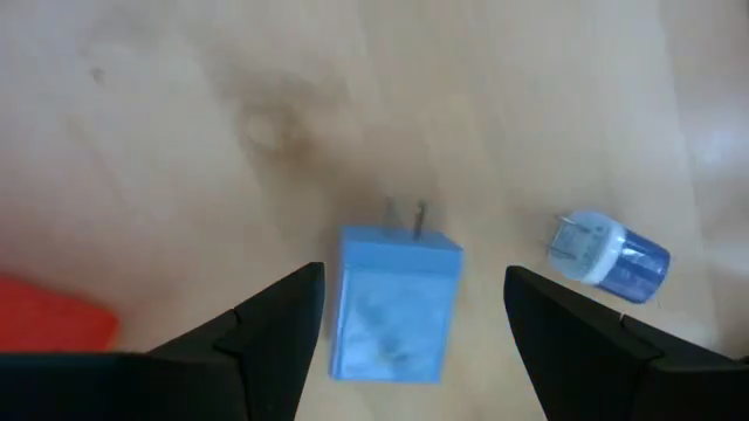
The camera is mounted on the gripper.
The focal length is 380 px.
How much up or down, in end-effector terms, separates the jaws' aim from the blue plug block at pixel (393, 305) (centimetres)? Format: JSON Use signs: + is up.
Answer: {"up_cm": -2.1}
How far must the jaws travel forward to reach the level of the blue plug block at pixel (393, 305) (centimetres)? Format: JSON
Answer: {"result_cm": 1.9}
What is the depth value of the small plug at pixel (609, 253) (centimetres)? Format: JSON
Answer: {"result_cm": 15.1}
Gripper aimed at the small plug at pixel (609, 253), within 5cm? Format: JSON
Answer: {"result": false}
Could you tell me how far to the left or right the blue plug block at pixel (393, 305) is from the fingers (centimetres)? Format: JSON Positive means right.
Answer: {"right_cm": -0.5}
